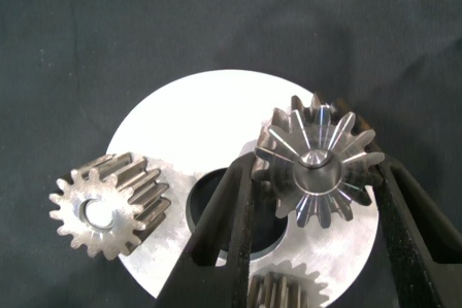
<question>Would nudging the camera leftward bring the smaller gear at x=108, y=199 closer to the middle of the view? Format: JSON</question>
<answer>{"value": "yes"}</answer>
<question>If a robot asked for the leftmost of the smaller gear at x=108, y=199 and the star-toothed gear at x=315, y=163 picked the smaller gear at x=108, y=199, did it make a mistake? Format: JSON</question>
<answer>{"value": "no"}</answer>
